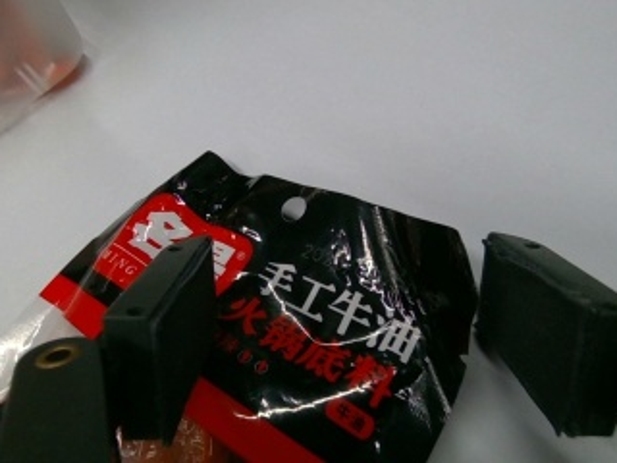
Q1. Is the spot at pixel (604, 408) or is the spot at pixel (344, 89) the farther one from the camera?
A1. The spot at pixel (344, 89).

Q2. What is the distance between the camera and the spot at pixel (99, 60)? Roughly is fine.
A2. Roughly 218mm.

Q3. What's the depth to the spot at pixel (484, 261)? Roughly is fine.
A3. Roughly 84mm.

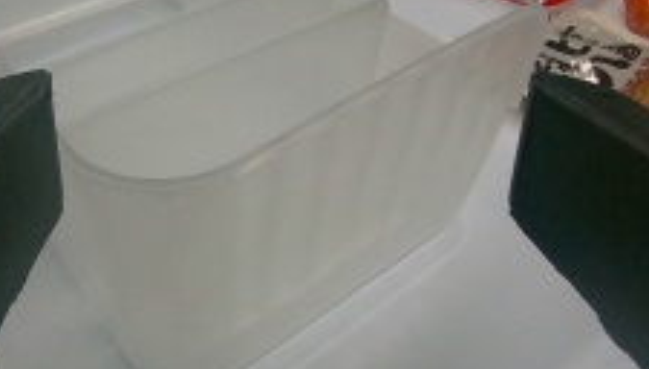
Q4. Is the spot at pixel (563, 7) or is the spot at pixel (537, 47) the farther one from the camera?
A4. The spot at pixel (563, 7).

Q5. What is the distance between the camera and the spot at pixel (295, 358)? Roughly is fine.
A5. Roughly 186mm.

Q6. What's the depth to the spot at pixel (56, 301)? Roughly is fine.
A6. Roughly 191mm.

